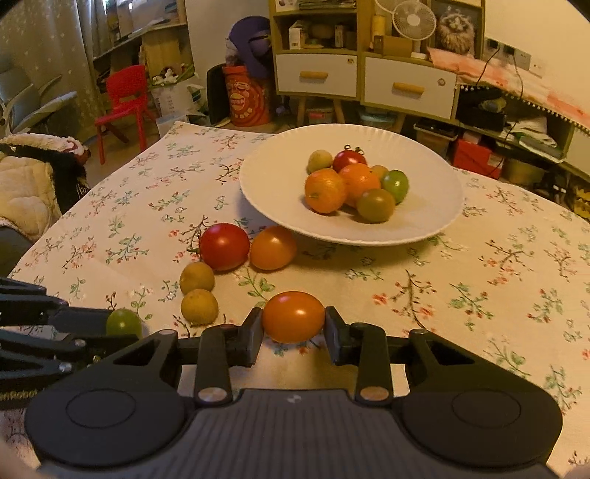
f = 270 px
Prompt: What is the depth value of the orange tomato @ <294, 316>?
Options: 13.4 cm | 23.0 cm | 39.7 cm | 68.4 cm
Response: 13.4 cm

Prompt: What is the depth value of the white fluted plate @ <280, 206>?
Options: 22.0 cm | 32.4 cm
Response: 22.0 cm

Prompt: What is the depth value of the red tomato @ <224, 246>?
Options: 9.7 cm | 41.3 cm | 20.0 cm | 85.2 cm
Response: 20.0 cm

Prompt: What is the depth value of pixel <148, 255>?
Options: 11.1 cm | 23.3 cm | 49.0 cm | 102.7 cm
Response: 23.3 cm

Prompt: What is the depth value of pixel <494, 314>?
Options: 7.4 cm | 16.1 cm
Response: 16.1 cm

